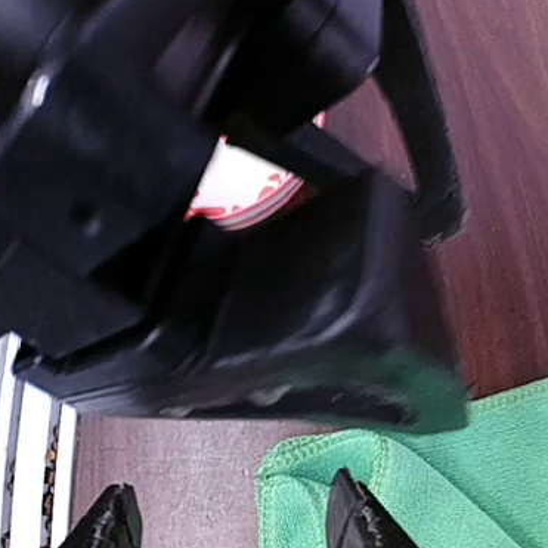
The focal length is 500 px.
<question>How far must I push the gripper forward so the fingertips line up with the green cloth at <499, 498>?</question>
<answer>5.3 centimetres</answer>
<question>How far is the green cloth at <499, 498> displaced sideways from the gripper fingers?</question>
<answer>Right by 11.6 centimetres</answer>
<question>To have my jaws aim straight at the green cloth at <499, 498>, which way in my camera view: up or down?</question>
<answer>Down</answer>
